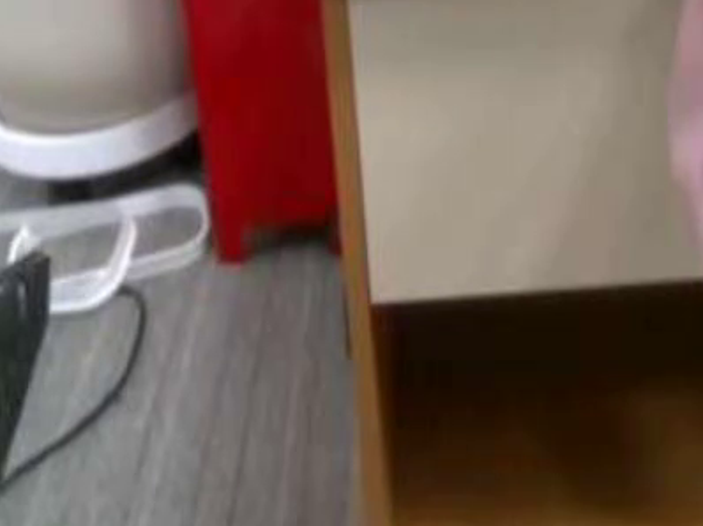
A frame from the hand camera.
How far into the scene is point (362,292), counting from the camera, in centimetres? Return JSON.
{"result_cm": 46.9}
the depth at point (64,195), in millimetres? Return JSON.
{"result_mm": 1166}
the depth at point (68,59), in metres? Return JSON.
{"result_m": 1.050}
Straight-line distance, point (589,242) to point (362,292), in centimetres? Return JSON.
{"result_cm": 12.1}
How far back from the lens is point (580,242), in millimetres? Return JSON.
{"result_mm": 457}
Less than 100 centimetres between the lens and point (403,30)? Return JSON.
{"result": true}
